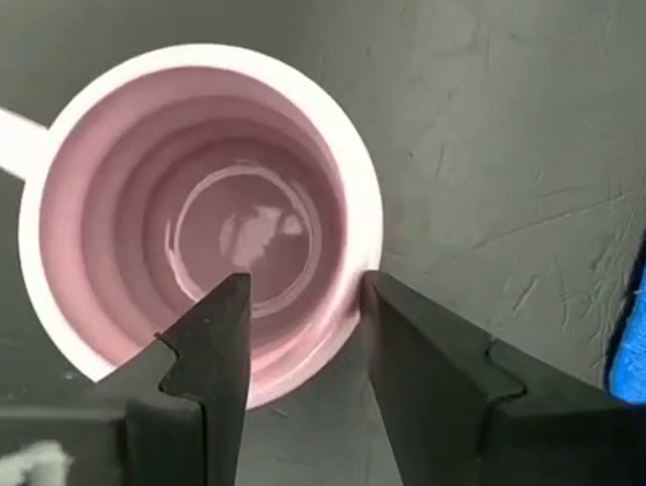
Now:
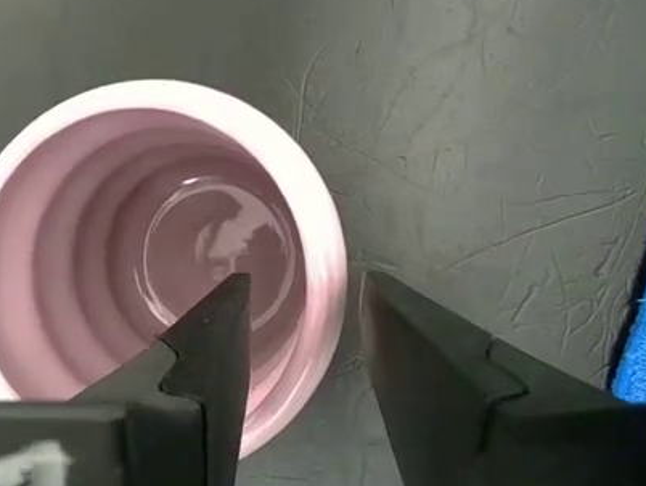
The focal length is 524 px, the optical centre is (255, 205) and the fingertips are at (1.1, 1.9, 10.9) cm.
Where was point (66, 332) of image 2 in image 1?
[115, 301]
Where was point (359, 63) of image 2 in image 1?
[369, 64]
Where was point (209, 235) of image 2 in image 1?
[235, 223]
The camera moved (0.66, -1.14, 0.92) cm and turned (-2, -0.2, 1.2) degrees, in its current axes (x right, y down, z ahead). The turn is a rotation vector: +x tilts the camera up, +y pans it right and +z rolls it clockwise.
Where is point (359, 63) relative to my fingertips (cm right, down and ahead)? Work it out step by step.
In image 1: (369, 64)
Lens distortion: small
With the camera's turn undone = (369, 64) rotated by (2, 0.2, -1.2) degrees = (369, 42)
Shift in y = 42 − 63 = -21 px
Pixels from centre = 42 − 205 = -163 px
Depth = (focal length × move down − pixels from centre × move ahead) / shift = (524 × (-1.14) − (-163) × 0.92) / (-21) = (-597.36 − (-149.96)) / (-21) = -447.4 / (-21) = 21.3 cm
Right of the camera = (x − centre x) × depth / focal length = (359 − 255) × 21.3 / 524 = 4.2 cm
Down from the camera = (y − centre y) × depth / focal length = (63 − 205) × 21.3 / 524 = -5.8 cm
From the fingertips = (right, down, depth) − fingertips = (4.2, -5.8, 21.3) − (1.1, 1.9, 10.9) = (3.1, -7.7, 10.4) cm
If I closed now, would that point be between the fingertips? no
